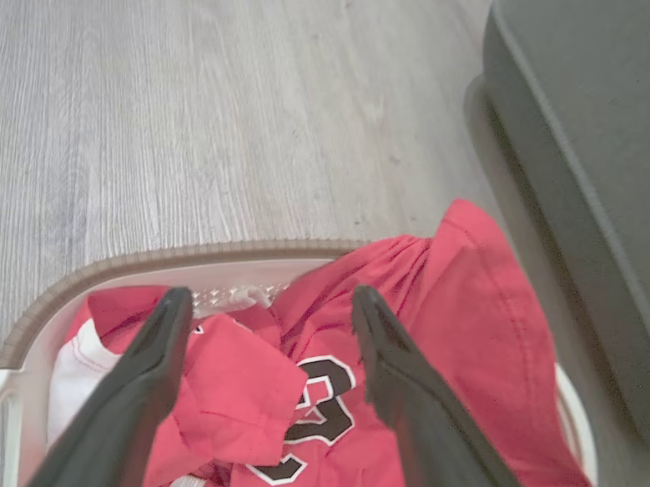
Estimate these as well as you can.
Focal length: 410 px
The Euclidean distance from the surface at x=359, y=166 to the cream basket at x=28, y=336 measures 14.4 inches.
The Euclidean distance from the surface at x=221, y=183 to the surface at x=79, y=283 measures 9.2 inches.
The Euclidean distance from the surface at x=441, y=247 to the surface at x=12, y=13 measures 21.4 inches.
